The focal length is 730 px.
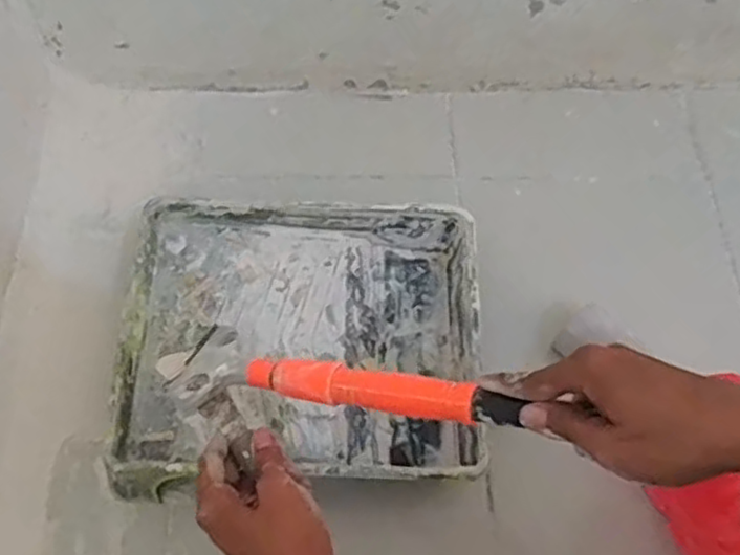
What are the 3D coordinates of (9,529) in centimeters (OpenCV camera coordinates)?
(-32.7, 22.9, 66.4)

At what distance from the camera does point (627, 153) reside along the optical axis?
891 millimetres

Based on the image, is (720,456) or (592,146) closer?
(720,456)

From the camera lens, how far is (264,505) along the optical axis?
0.48m

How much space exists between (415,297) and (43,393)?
1.282 feet

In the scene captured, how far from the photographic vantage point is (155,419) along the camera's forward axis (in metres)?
0.68

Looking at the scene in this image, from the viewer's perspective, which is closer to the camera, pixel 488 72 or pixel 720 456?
pixel 720 456

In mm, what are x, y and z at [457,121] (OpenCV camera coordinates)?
(108, -193, 904)

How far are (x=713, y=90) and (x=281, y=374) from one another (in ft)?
2.32

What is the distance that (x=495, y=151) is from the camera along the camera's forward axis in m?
0.88

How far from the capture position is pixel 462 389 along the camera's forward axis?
0.49 meters

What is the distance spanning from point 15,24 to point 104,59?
0.11 meters

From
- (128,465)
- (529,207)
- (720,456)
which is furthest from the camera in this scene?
(529,207)

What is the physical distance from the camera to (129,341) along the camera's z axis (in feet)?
2.28

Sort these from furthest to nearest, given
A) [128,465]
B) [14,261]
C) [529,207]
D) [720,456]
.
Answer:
[529,207], [14,261], [128,465], [720,456]

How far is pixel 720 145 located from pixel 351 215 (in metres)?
0.49

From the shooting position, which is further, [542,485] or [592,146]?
[592,146]

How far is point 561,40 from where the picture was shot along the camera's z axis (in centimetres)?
86.9

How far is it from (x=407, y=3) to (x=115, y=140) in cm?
37.9

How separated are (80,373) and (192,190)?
0.791ft

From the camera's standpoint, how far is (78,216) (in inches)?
32.40

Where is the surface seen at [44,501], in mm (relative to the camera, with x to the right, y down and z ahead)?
(-304, 209, 684)

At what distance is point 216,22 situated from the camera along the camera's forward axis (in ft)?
2.69
